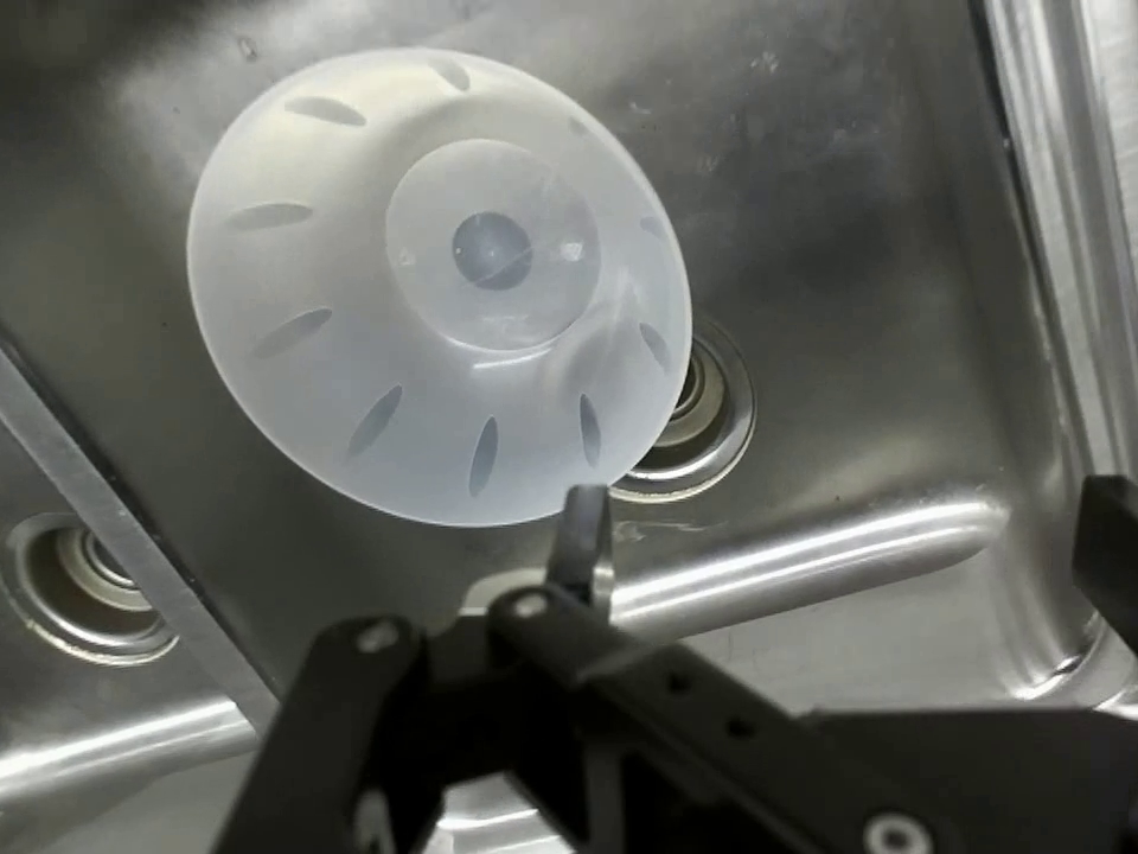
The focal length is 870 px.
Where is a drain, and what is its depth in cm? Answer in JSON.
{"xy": [81, 603], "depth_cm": 55.9}
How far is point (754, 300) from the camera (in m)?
0.42
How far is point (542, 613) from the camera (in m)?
0.11
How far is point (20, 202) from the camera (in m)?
0.35
